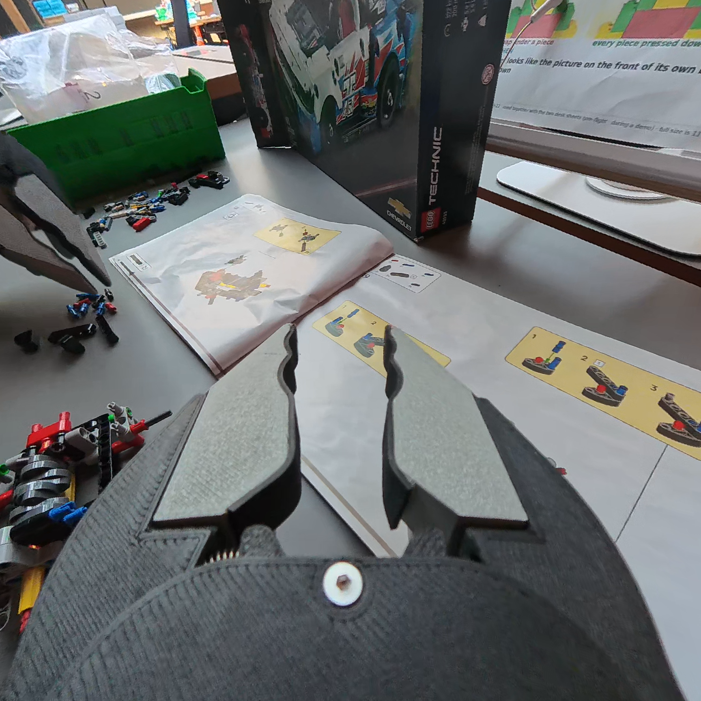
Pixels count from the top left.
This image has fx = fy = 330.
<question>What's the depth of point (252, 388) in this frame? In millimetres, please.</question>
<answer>approximately 95 millimetres</answer>
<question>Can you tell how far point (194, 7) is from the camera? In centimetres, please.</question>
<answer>approximately 506.9 centimetres</answer>
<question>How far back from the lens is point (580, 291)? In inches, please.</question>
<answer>approximately 9.9 inches</answer>
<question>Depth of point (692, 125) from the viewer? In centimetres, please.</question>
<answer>approximately 21.2 centimetres</answer>
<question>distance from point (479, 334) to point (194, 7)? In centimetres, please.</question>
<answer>approximately 751.7 centimetres</answer>
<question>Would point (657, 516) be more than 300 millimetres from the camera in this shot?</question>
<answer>nope</answer>
